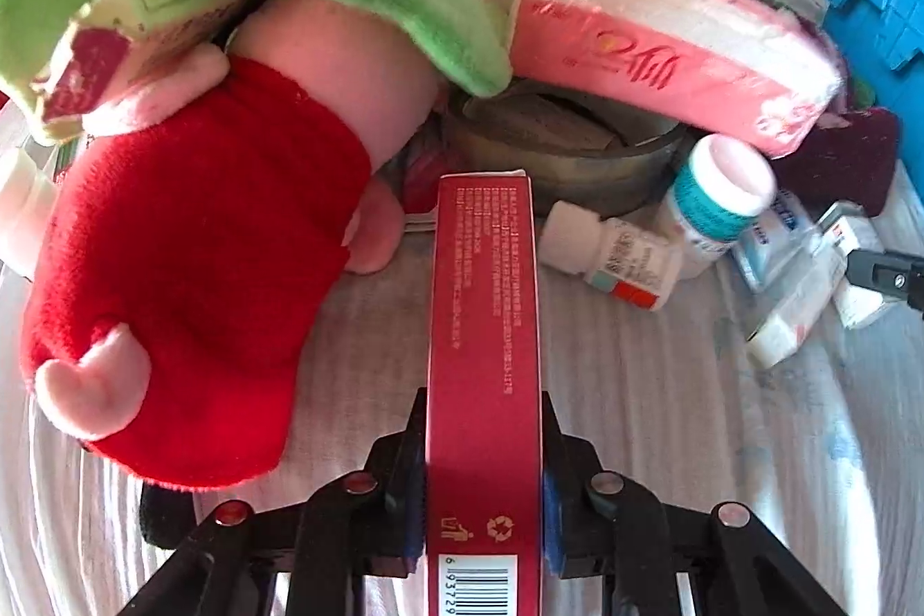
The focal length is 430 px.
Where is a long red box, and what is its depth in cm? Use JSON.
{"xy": [482, 387], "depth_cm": 9.3}
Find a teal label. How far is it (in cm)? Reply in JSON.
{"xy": [709, 218], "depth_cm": 13.6}
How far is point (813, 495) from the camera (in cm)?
12.5
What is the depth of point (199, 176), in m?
0.081
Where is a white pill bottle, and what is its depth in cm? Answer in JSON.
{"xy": [724, 183], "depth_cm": 12.5}
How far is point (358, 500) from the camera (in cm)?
7.0
